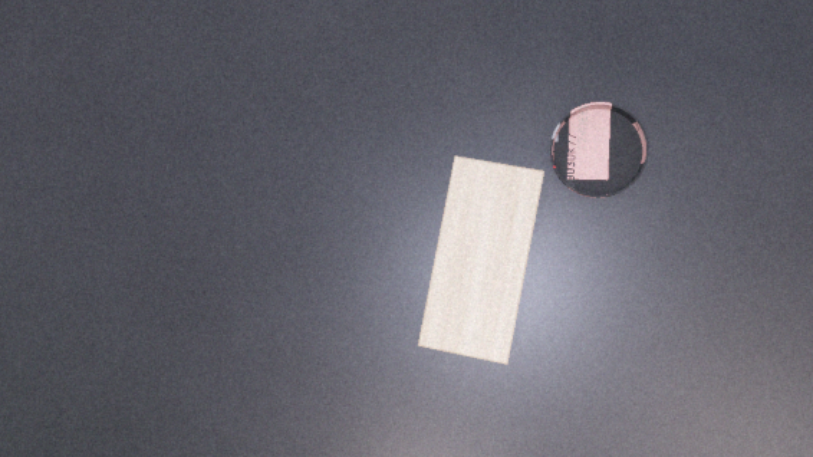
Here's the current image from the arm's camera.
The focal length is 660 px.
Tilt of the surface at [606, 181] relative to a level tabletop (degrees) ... 0 degrees
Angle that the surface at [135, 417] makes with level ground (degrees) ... 0 degrees
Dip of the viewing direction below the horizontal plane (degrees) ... 79 degrees
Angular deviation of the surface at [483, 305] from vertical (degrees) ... 90 degrees
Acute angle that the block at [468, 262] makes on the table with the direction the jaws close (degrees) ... 79 degrees
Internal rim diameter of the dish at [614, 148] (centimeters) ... 4.9cm
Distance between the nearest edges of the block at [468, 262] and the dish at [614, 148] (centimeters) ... 0.8cm
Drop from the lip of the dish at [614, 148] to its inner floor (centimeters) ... 0.6cm
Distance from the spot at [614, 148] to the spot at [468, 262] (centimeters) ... 10.4cm
